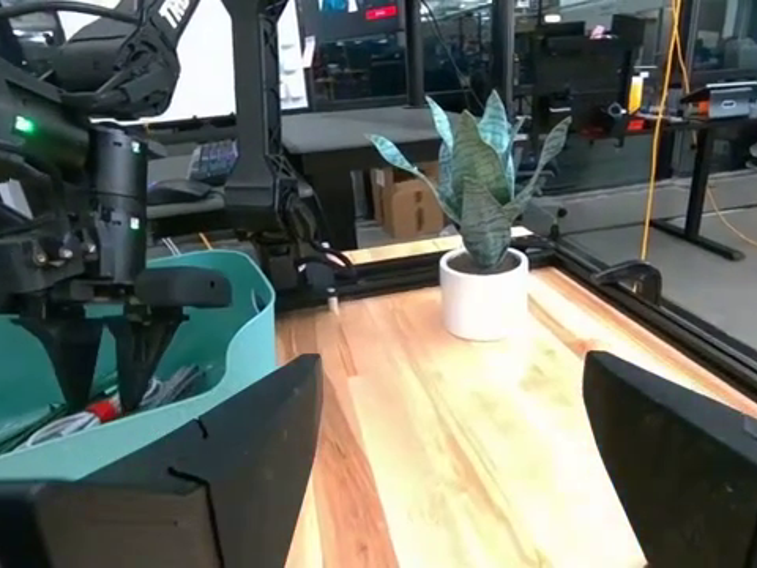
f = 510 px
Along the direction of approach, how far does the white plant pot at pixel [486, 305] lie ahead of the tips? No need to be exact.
0.38 m

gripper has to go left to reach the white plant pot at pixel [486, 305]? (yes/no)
no

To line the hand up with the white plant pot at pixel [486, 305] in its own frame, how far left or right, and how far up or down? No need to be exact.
0.07 m to the right and 0.15 m down

